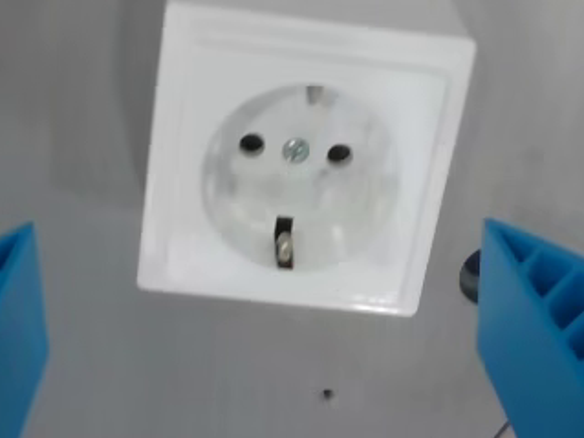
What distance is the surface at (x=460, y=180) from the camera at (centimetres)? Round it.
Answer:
~28cm.
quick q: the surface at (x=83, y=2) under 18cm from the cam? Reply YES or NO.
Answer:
NO.
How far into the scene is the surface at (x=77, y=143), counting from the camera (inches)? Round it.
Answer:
~11in.
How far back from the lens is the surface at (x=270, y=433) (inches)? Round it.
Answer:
~12in.
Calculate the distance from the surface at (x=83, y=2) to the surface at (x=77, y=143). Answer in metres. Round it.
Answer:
~0.03m.
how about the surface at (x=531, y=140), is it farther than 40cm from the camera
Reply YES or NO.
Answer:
NO.
